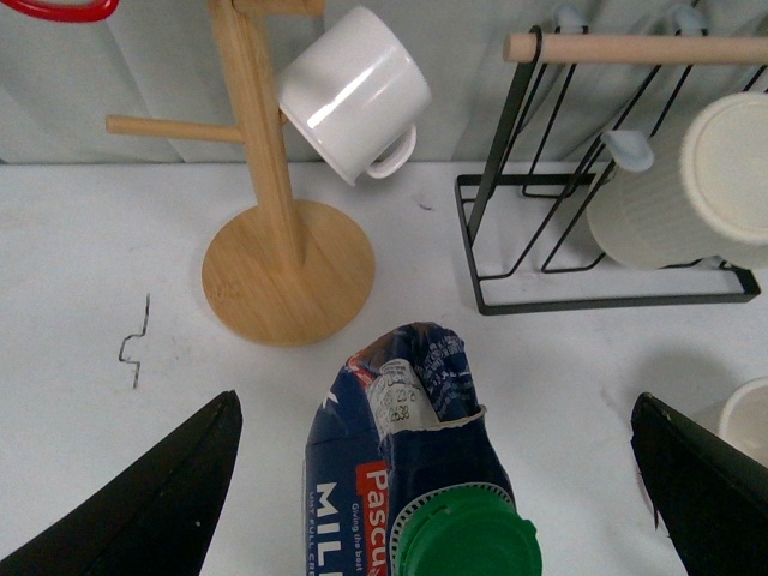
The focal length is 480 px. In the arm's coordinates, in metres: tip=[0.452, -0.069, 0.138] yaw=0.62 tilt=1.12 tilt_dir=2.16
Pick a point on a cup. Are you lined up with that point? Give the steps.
Cup: at (353, 93)
Where the gripper would land if it went straight down: (418, 417)
Error right in the picture ~ -0.022 m
Error up in the picture ~ 0.181 m
Picture right, in the arm's axes = (cos(yaw), sin(yaw)) = (cos(0.62), sin(0.62)) = (0.814, 0.581)
Picture up, in the arm's axes = (-sin(yaw), cos(yaw)) = (-0.581, 0.814)
Move = error right * picture right + error up * picture up = -0.022 * (0.814, 0.581) + 0.181 * (-0.581, 0.814) = (-0.123, 0.135) m
Target = tip + move = (0.452, -0.069) + (-0.123, 0.135) = (0.329, 0.066) m
Distance to move = sqrt((-0.123)**2 + 0.135**2) = 0.183 m
Lined up (within 0.02 m)? 0.183 >= 0.02, so no
